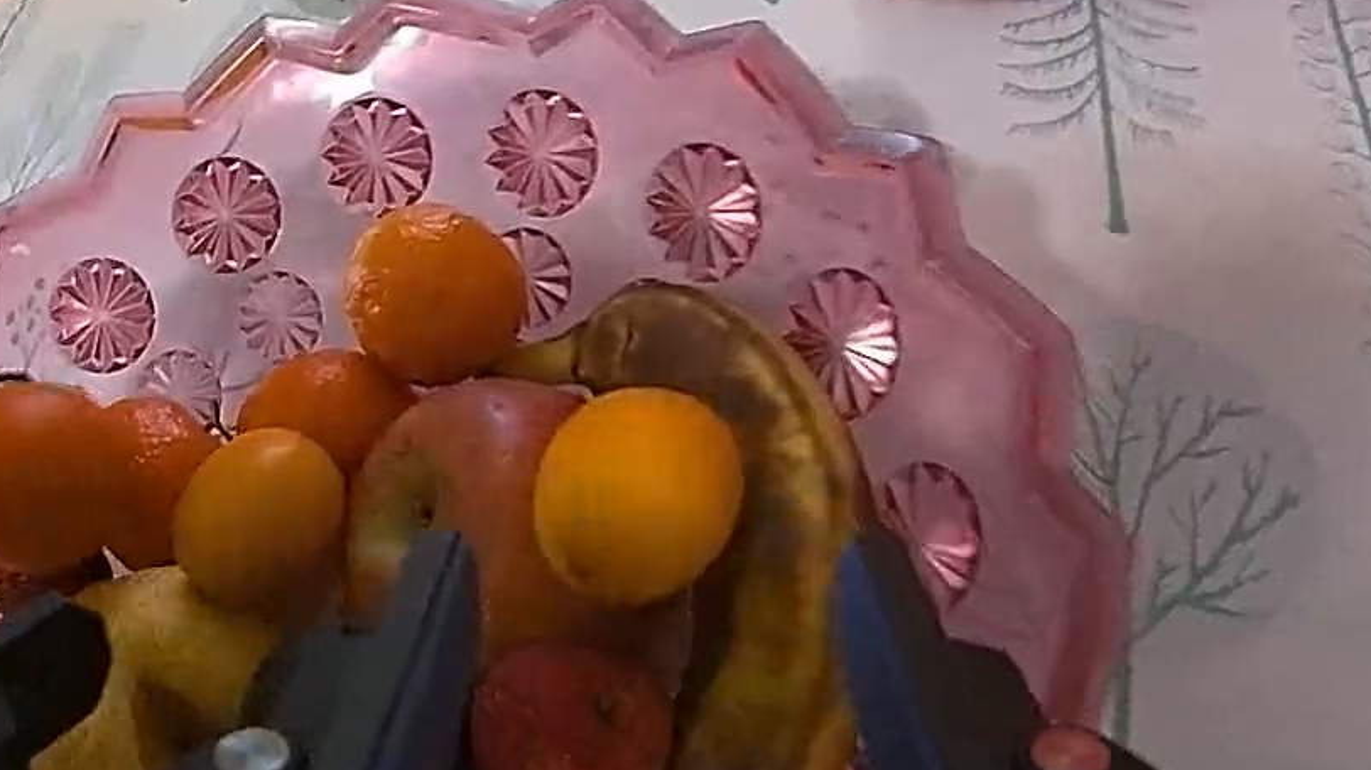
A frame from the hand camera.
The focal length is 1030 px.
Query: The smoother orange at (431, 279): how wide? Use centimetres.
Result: 4.0
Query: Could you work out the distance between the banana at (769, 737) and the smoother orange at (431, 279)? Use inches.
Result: 4.5
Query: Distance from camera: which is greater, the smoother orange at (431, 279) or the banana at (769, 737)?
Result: smoother orange
